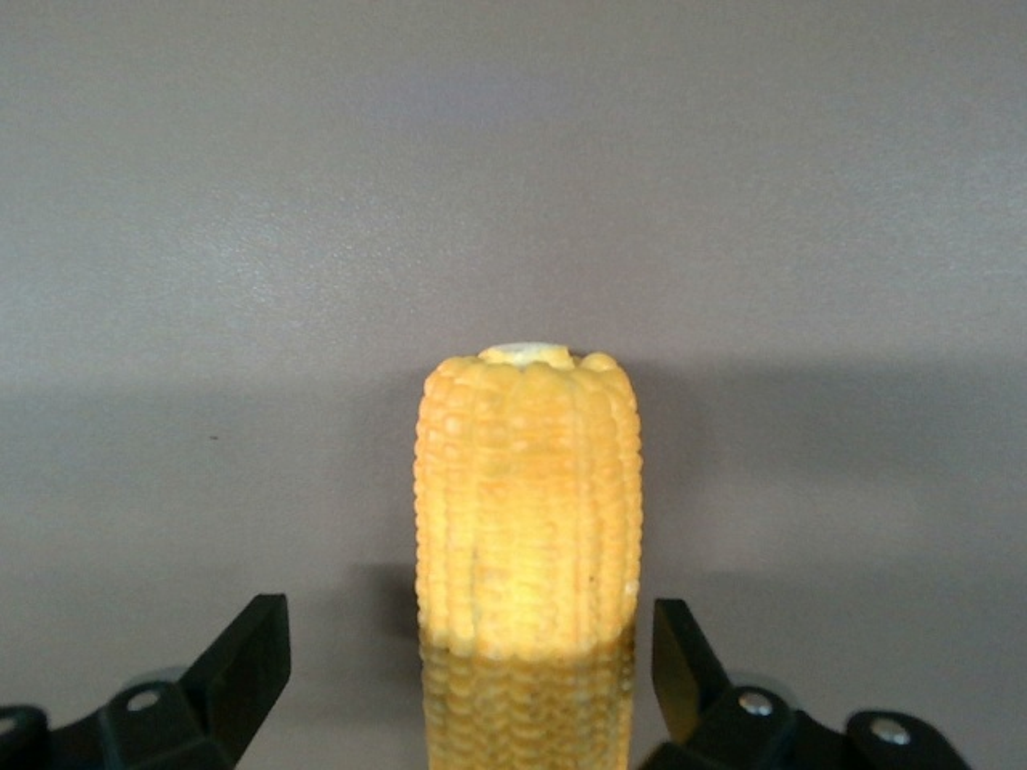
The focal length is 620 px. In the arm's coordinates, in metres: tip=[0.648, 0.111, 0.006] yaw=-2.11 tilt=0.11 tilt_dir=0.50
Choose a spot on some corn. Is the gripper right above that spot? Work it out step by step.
Corn: pixel (530, 461)
Going straight down, the gripper lands at: (476, 613)
Error right in the picture ≈ 0.018 m
Error up in the picture ≈ 0.048 m
Picture right, in the arm's axes = (cos(yaw), sin(yaw)) = (cos(-2.11), sin(-2.11)) = (-0.513, -0.858)
Picture up, in the arm's axes = (-sin(yaw), cos(yaw)) = (0.858, -0.513)
Move = error right × picture right + error up × picture up = 0.018 × (-0.513, -0.858) + 0.048 × (0.858, -0.513) = (0.032, -0.040) m
New position = tip + move = (0.648, 0.111) + (0.032, -0.040) = (0.680, 0.071) m
Distance to move = √(0.032² + (-0.040)²) = 0.051 m
Lined up (within 0.02 m)? 0.051 ≥ 0.02, so no
